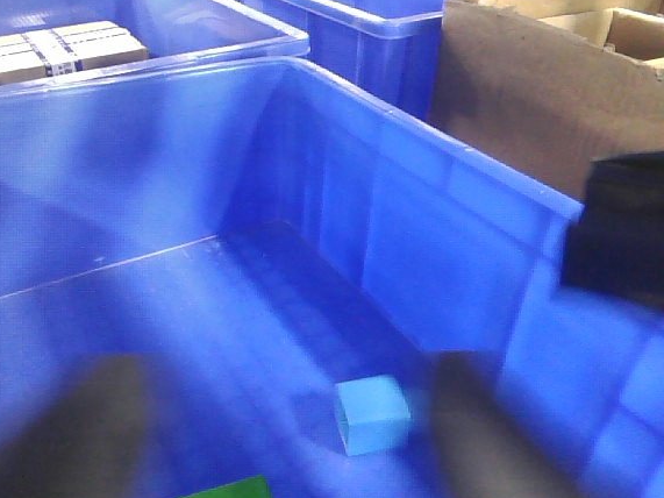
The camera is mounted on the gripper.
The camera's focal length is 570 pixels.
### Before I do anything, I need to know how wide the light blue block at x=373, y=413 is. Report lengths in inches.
1.7 inches

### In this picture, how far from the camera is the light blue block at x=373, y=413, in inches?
13.0 inches

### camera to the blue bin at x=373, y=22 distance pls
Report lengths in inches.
22.4 inches

